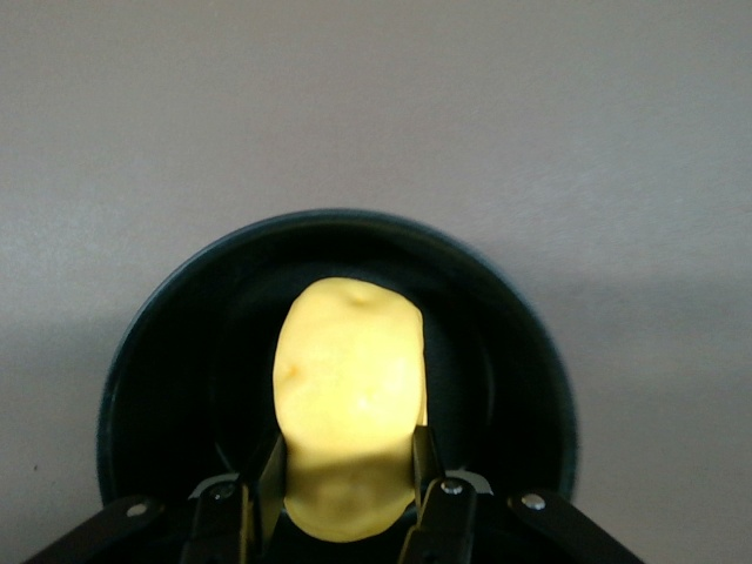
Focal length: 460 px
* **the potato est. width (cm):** 5.0
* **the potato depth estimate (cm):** 15.1
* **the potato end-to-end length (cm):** 8.9
